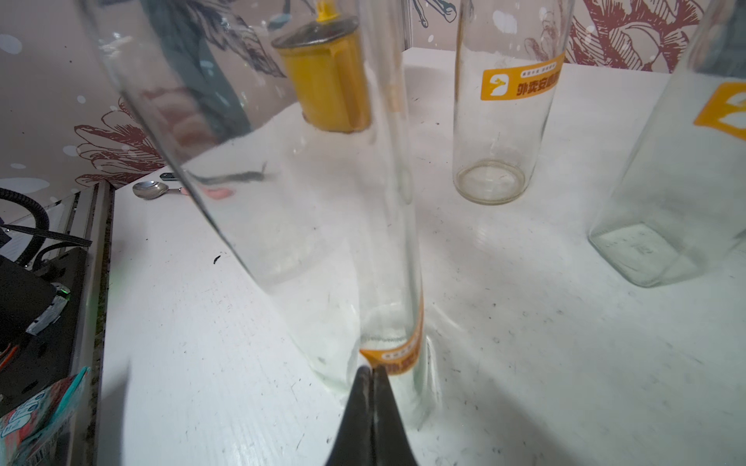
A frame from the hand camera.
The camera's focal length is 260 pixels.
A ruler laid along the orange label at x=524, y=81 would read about 5.3 centimeters.
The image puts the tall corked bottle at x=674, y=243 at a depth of 19.1 centimeters.
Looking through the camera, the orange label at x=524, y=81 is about 17.8 centimeters away.
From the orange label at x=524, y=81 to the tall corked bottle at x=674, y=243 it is 15.7 centimeters.
